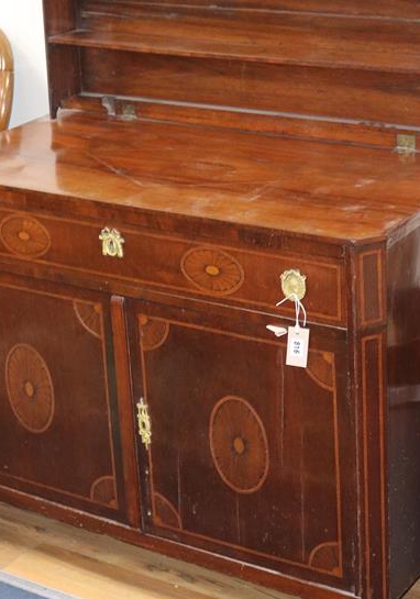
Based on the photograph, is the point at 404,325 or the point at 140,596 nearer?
the point at 404,325

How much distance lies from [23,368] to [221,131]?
2.28 feet

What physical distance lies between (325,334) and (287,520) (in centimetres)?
44

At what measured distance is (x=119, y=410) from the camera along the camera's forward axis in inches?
104

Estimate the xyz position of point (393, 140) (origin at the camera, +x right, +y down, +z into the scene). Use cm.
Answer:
(39, -34, 263)

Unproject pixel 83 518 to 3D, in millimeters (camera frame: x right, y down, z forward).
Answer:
(-284, 489, 2814)

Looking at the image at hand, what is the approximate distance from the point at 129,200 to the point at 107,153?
12.5 inches

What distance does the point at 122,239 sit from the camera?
2462mm

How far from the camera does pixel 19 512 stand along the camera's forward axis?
3118mm

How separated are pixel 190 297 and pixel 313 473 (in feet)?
1.36

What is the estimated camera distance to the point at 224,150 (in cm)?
270

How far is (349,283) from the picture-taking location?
2.21 metres

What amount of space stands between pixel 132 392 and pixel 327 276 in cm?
58

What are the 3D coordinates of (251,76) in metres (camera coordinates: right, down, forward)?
(0.09, -0.50, 2.80)

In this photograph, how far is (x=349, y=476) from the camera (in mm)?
2391

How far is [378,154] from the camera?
8.60 feet

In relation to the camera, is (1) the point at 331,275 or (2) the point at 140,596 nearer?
(1) the point at 331,275

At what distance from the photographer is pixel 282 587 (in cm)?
258

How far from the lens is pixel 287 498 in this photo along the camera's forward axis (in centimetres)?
250

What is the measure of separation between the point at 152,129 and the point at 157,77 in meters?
0.14
